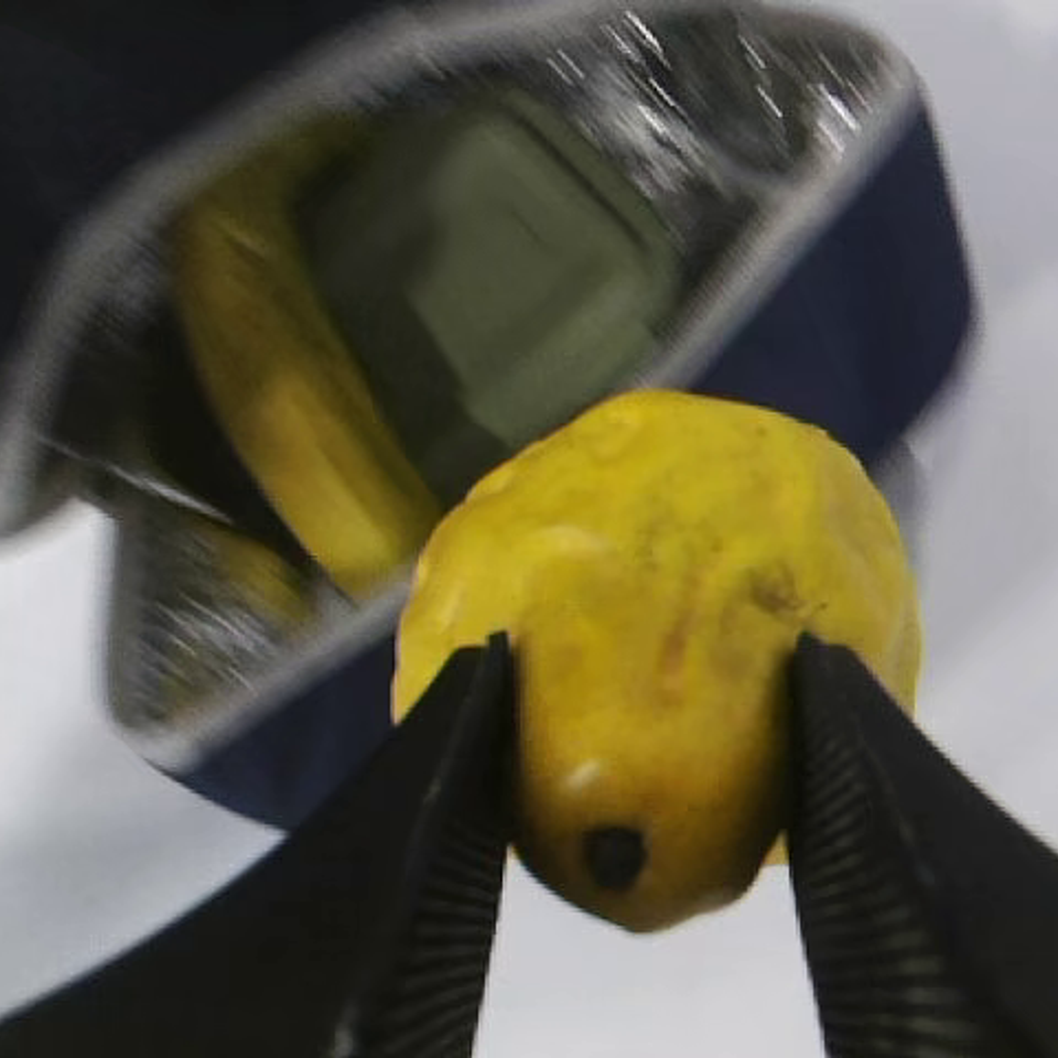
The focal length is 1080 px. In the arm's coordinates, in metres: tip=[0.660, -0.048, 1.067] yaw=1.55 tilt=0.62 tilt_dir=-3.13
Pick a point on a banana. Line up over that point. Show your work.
Banana: pixel (281, 395)
Where the gripper would land: (647, 716)
Error right in the image: about -0.102 m
Error up in the image: about 0.085 m
Image right, in the arm's axes = (cos(yaw), sin(yaw)) = (cos(1.55), sin(1.55)) = (0.021, 1.000)
Image up, in the arm's axes = (-sin(yaw), cos(yaw)) = (-1.000, 0.021)
Move = error right * image right + error up * image up = -0.102 * (0.021, 1.000) + 0.085 * (-1.000, 0.021) = (-0.087, -0.100) m
Goal = tip + move = (0.660, -0.048) + (-0.087, -0.100) = (0.573, -0.148) m
Distance to move = sqrt((-0.087)^2 + (-0.100)^2) = 0.133 m
Lined up before the move (within 0.02 m)? 0.133 >= 0.02, so no
